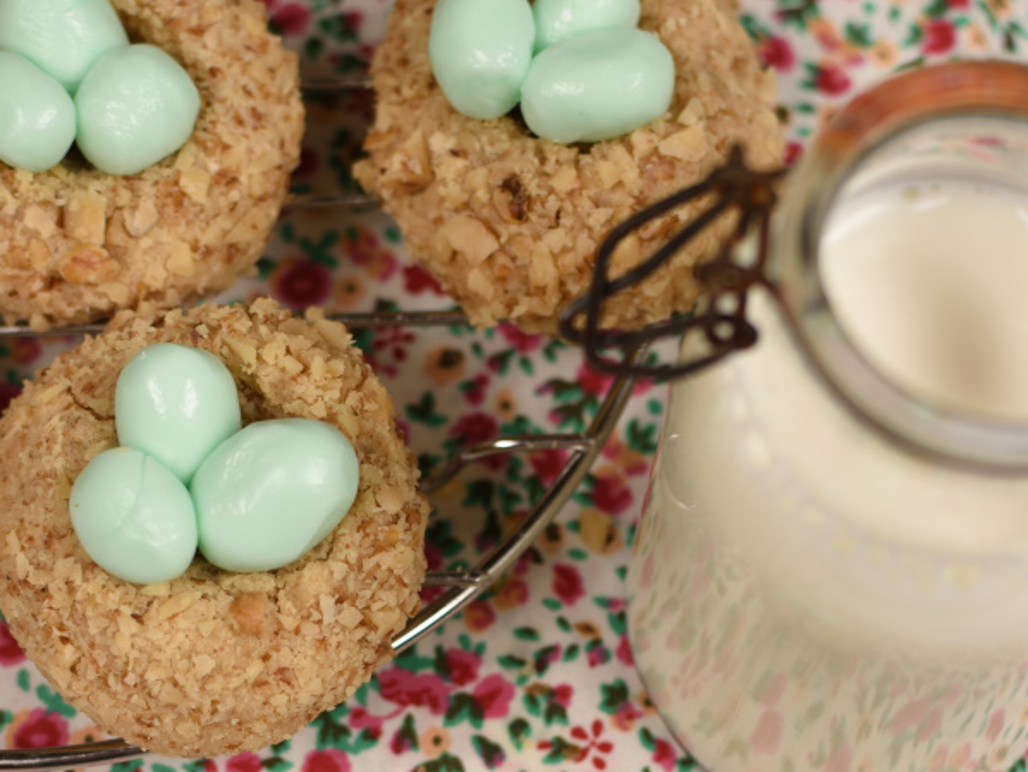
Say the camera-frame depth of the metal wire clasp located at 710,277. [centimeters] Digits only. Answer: 26.7
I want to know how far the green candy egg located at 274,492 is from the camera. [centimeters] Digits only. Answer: 30.8
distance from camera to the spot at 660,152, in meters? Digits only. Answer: 0.345
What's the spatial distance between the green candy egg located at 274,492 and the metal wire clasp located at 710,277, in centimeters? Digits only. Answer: 6.9
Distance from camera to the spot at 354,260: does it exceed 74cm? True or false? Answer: False.
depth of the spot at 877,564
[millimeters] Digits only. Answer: 285
